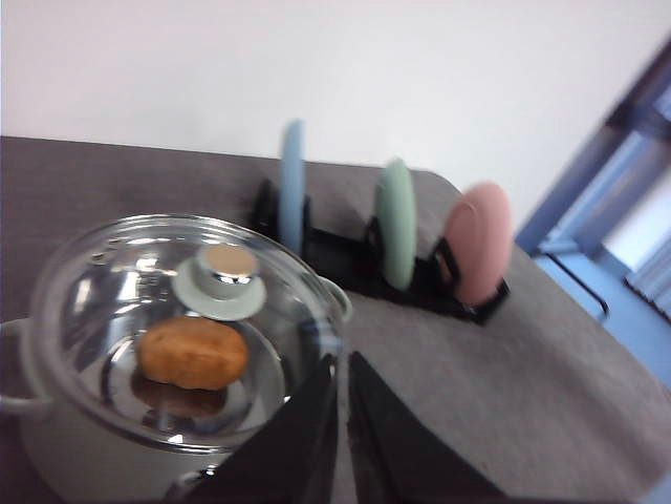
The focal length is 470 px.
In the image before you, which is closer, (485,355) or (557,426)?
(557,426)

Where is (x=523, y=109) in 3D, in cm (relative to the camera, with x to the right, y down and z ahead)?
(45.4, -36.9, 124.6)

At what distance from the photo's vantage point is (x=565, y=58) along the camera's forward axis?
1.17m

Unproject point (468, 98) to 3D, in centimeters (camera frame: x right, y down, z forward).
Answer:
(27.7, -35.7, 111.3)

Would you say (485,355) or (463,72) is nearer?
(485,355)

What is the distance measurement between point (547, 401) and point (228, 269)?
22.13 inches

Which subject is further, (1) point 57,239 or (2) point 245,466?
(1) point 57,239

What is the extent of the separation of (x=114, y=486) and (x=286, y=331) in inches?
8.06

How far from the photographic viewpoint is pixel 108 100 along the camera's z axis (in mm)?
707

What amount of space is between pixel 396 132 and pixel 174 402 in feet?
2.65

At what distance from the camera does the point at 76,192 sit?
0.64 metres

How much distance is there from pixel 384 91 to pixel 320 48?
193 millimetres

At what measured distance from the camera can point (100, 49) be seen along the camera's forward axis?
64.9cm

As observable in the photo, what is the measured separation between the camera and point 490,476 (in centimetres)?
55.4

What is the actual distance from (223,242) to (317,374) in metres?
0.38

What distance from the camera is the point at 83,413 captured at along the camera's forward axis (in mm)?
291

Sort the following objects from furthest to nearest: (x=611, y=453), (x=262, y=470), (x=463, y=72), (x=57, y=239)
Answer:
(x=463, y=72) → (x=611, y=453) → (x=57, y=239) → (x=262, y=470)

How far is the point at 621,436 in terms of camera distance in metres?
0.71

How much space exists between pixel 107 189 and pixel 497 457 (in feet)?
2.05

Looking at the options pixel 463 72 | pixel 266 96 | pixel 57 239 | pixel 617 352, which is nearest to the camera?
pixel 57 239

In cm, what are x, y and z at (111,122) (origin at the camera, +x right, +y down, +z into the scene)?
(-36.4, -19.8, 73.4)

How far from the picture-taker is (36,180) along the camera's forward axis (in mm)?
629

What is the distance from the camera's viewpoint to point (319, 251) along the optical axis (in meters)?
0.75
